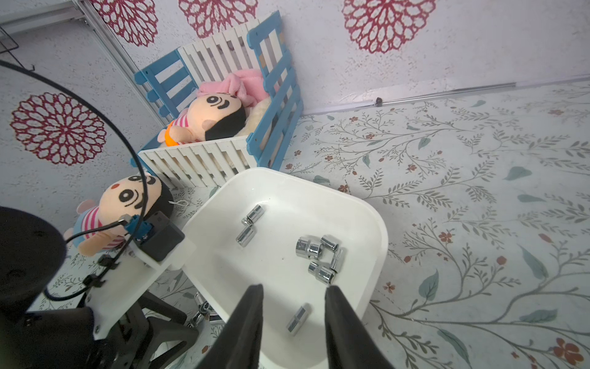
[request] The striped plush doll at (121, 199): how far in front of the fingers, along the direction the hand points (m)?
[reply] Around 0.232 m
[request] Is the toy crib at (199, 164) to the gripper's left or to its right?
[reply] Left
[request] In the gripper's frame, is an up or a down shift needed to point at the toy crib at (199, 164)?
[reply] Down
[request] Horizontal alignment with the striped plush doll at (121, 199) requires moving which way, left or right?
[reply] Left
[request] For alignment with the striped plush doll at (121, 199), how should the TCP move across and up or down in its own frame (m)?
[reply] 0.288 m to the left, 0.092 m down
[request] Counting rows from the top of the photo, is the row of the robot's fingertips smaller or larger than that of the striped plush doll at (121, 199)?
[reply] Larger
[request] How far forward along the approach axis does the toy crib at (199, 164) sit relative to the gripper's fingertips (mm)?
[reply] Around 316 mm
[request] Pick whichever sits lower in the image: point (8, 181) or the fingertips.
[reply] The fingertips
